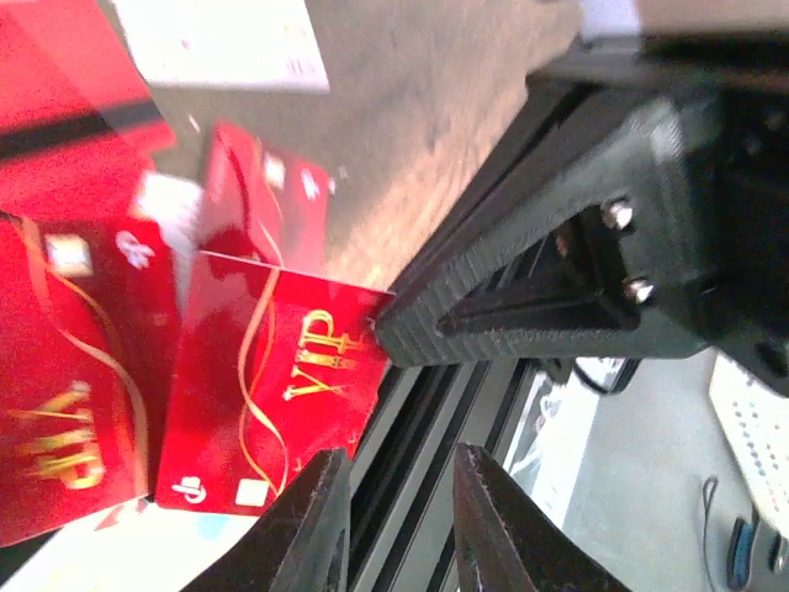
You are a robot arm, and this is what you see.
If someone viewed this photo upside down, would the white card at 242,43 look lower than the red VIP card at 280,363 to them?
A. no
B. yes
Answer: B
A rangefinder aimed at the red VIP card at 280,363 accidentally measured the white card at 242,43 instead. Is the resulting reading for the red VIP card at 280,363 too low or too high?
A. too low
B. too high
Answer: B
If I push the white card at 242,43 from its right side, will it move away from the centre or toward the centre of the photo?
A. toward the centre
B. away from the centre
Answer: B
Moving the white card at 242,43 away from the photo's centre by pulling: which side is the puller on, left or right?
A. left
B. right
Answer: A
